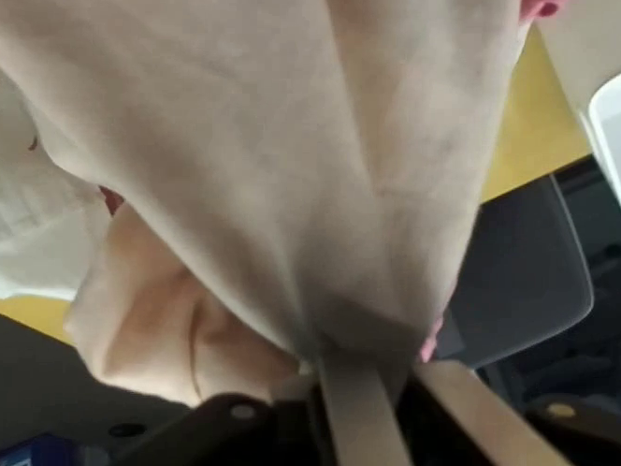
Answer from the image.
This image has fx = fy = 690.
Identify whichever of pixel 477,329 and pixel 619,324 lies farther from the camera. pixel 619,324
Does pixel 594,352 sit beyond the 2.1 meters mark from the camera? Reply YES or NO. YES
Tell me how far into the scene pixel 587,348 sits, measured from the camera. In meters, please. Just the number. 2.899
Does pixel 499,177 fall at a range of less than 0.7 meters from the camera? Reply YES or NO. NO
